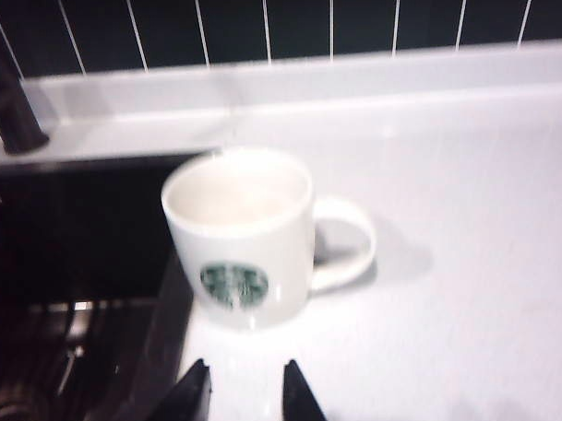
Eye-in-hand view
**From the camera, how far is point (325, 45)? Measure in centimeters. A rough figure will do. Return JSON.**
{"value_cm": 52}

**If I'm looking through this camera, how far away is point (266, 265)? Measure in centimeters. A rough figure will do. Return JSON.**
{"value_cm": 23}

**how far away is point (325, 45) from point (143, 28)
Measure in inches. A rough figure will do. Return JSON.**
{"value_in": 9}

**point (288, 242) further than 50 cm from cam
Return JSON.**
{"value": false}

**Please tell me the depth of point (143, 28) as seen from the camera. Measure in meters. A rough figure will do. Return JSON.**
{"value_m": 0.50}

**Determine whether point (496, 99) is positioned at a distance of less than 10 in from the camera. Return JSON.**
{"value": false}

